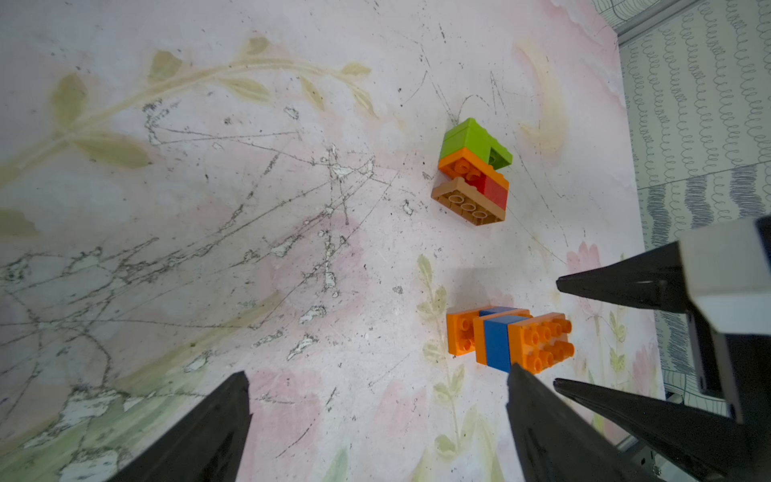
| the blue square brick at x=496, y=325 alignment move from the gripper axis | Right by 9 cm; down by 6 cm |
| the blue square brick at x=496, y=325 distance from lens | 20 cm |
